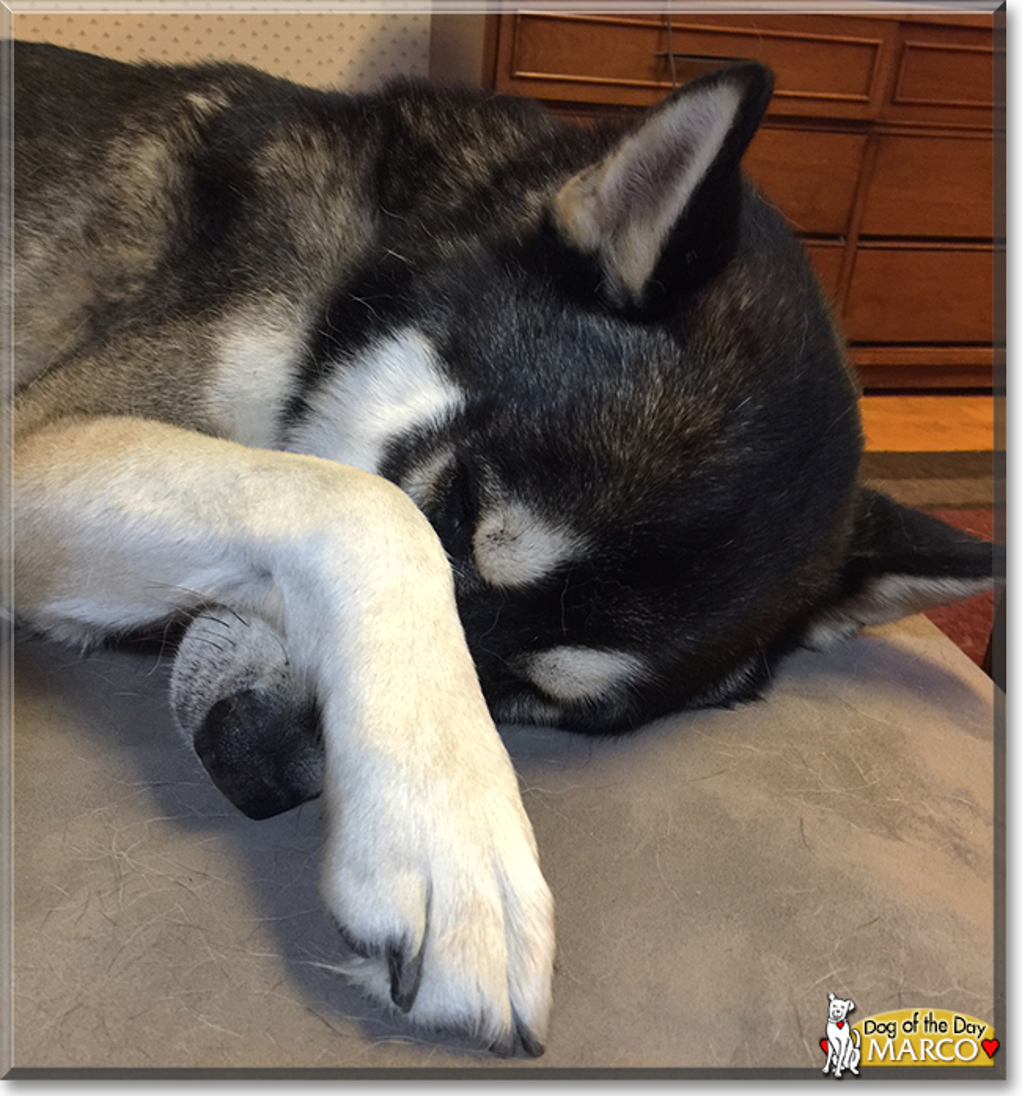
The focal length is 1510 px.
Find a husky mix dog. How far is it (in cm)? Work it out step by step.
Pixel: (430, 455)
Edges: (21, 62), (689, 706)
Size in pixels = sqrt((689 - 21)^2 + (706 - 62)^2) = 928 px
Physical size: about 43.8 cm
Distance from the camera = focal length * physical size / size in pixels = 1510 * 43.8 / 928 = 71.3 cm
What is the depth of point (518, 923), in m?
0.585
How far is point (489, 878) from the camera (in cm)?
58.5
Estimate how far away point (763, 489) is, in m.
0.711
